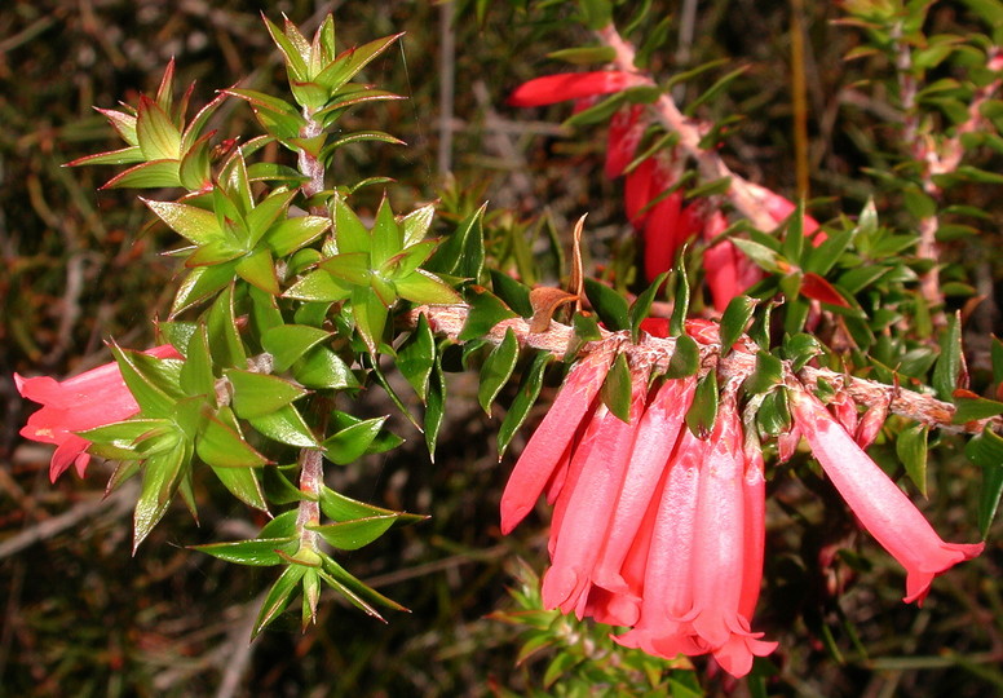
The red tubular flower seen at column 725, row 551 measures 5 mm across.
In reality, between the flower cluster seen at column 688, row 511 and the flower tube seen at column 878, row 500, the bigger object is the flower cluster.
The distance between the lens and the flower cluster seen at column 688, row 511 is 110 mm.
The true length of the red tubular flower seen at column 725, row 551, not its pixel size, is 23 mm.
